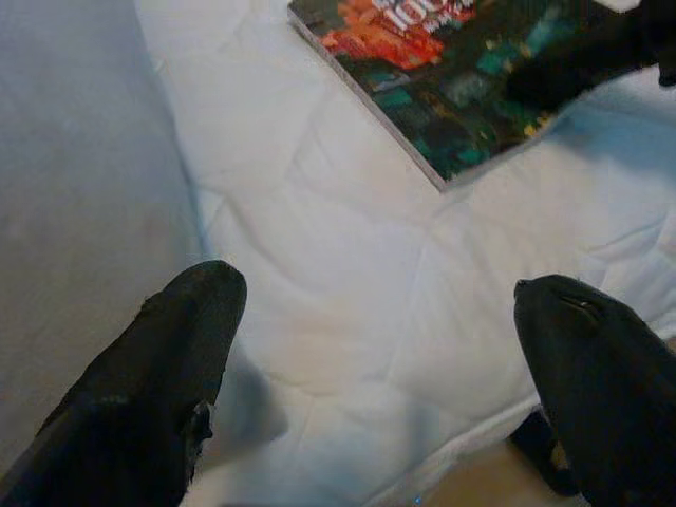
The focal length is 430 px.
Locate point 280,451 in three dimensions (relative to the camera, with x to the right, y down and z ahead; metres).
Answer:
(-0.030, 0.094, 0.206)

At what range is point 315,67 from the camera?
29.9cm

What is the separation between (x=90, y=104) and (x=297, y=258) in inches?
4.89

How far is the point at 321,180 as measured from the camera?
25.8 cm

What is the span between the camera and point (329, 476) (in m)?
0.210

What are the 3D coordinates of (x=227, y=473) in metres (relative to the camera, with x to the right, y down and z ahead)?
(-0.055, 0.104, 0.204)

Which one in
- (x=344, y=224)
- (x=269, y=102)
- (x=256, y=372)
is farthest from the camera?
(x=269, y=102)

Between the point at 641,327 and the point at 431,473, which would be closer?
the point at 641,327

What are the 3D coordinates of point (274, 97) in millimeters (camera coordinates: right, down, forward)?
(-46, -105, 287)

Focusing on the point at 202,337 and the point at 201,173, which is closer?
the point at 202,337

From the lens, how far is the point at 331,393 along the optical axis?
0.215 metres

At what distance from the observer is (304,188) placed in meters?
0.257

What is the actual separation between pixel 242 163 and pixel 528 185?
0.576 ft

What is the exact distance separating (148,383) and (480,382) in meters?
0.202

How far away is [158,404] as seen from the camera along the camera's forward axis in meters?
0.063

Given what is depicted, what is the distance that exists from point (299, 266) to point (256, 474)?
10.5 centimetres

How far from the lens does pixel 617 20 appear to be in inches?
8.78

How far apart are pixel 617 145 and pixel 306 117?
20.0 cm

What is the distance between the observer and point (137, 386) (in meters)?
0.060

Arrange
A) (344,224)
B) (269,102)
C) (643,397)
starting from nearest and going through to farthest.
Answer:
(643,397), (344,224), (269,102)

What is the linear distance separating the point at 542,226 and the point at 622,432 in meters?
0.204

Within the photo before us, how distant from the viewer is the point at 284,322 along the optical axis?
0.227m
